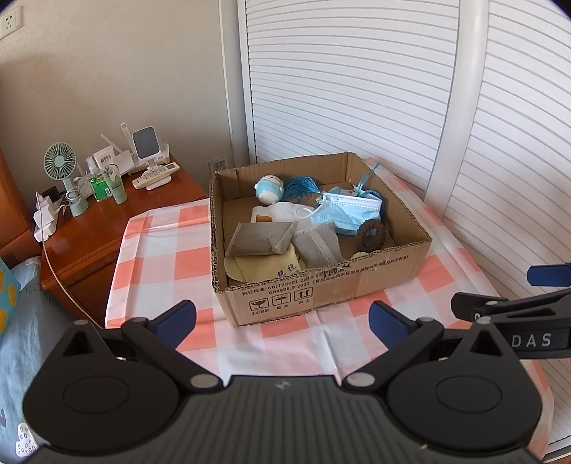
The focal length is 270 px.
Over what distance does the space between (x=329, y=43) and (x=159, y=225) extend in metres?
0.56

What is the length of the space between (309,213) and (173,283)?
0.23m

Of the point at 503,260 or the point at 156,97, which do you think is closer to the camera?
the point at 503,260

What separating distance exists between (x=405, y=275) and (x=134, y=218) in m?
0.48

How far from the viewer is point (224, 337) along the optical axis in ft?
0.96

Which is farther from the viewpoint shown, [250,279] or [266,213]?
[266,213]

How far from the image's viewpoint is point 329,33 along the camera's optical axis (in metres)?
0.49

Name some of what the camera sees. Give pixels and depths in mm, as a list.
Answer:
- white cloth [282, 212]: 406 mm
- small green fan [61, 164]: 500 mm
- red-and-white checked tablecloth [161, 250]: 398 mm
- open cardboard box [321, 291]: 286 mm
- yellow cloth [262, 268]: 331 mm
- wooden side table [93, 232]: 526 mm

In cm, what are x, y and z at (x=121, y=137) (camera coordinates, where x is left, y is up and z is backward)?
(54.9, 34.6, -73.4)

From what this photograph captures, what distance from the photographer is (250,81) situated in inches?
32.91

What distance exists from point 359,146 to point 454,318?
1.529 ft

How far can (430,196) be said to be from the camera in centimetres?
46.2

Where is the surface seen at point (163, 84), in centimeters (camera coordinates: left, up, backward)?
(40.2, 52.8, -72.3)

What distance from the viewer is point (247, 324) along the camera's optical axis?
30.0 centimetres

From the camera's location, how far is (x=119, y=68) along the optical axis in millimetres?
590

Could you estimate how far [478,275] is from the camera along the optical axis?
0.33 meters

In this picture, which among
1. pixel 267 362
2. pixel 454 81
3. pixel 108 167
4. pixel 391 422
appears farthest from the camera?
pixel 108 167

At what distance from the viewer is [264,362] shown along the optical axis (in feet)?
0.89
